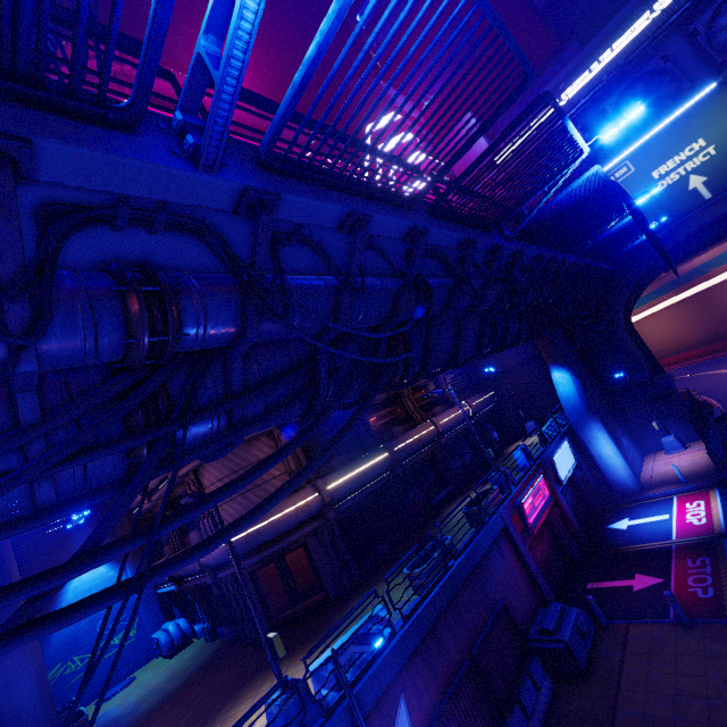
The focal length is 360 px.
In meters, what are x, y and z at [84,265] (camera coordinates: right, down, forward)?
(-2.74, -0.97, 3.57)

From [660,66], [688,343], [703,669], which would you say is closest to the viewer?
[703,669]

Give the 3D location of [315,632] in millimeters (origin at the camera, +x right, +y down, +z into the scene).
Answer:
(-1767, 9833, 13305)

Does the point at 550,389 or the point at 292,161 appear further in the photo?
the point at 550,389

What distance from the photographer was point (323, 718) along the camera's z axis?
791 centimetres

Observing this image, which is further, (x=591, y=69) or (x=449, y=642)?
(x=591, y=69)

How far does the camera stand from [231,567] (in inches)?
591

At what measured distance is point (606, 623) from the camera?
12.8 metres

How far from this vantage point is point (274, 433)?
16.8m

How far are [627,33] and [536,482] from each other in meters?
29.1

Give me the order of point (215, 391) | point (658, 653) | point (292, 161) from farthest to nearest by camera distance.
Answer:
point (658, 653) → point (215, 391) → point (292, 161)

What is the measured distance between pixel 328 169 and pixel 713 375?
159ft

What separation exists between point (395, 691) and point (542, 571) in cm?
1004

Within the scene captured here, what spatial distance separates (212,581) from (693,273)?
2173 inches

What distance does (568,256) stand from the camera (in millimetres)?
13766

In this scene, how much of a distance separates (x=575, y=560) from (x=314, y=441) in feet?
46.3

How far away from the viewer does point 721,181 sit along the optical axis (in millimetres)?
20969

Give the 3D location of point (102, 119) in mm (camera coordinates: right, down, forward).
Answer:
(-1947, -1820, 2715)

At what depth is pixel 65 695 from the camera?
18047 millimetres

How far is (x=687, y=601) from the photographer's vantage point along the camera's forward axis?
490 inches

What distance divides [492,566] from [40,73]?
16.0 meters

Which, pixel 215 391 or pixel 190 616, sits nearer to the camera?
pixel 215 391

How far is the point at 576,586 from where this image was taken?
16.1 m
